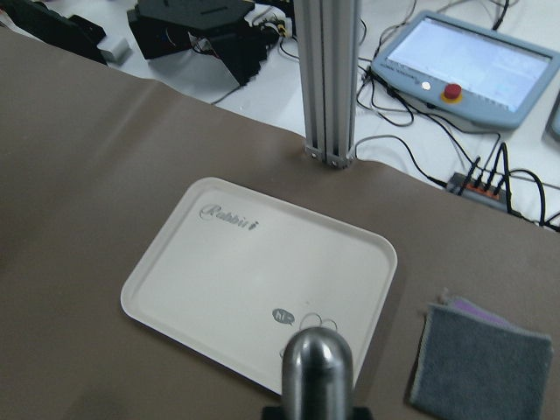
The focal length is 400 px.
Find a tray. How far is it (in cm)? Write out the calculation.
Pixel: (243, 269)
Edge pixels: (147, 249), (373, 330)
Apparent span = sqrt((373 - 147)^2 + (330 - 249)^2) = 240 px
Real span: about 31.1 cm
Distance = focal length * real span / apparent span = 400 * 31.1 / 240 = 51.8 cm
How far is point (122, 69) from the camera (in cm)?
92.8
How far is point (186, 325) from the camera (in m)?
0.496
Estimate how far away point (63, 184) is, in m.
0.637
